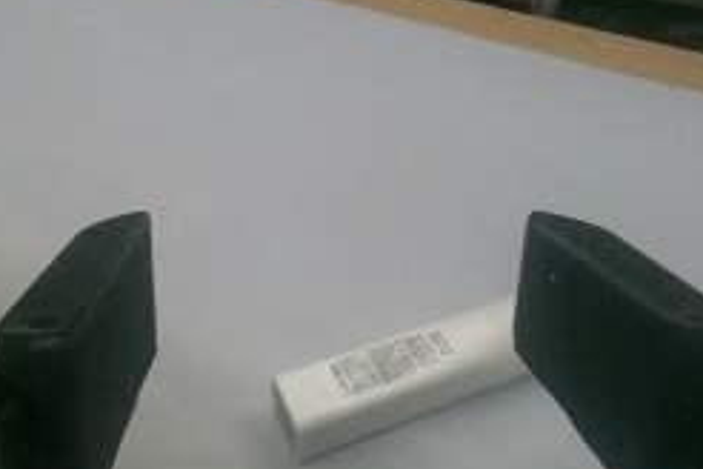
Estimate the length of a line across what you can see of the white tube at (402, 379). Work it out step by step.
Actual size ≈ 2.3 cm
Opposite edges: (388, 337), (416, 416)
Size in pixels = √((416 - 388)² + (416 - 337)²) = 84 px
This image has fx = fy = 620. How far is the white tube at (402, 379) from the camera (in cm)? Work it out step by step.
Depth = focal length × actual size / size in pixels = 620 × 2.3 / 84 = 17.0 cm
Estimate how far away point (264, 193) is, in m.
0.265
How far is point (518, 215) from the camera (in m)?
0.255
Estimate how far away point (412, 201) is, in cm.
26.1
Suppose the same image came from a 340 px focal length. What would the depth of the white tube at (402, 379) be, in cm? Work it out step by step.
Depth = focal length × actual size / size in pixels = 340 × 2.3 / 84 = 9.3 cm
